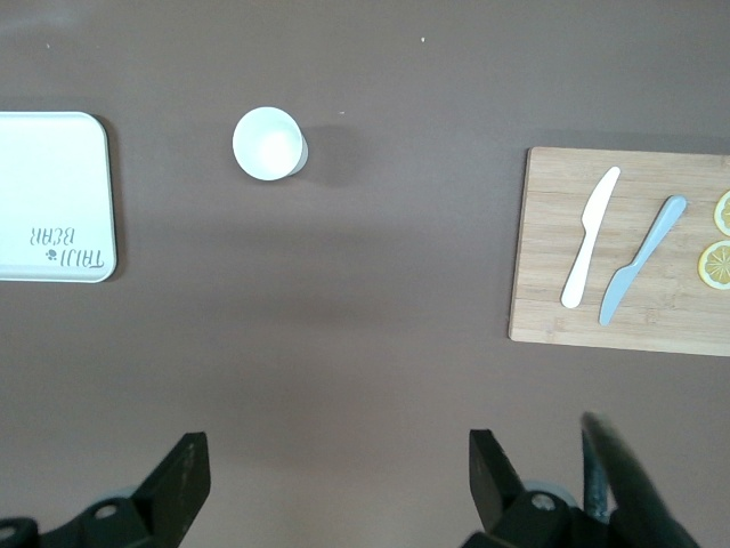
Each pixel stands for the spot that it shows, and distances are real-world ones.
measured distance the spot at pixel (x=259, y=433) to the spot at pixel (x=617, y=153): 57.8 cm
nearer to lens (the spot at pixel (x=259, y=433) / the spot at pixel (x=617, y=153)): the spot at pixel (x=617, y=153)
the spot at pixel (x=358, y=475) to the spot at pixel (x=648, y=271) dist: 45.7 cm
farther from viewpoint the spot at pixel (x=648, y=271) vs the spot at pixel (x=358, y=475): the spot at pixel (x=358, y=475)
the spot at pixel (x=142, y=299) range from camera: 59.6 cm
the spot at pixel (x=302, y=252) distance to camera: 56.8 cm
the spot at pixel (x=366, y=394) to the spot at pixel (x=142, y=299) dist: 33.0 cm
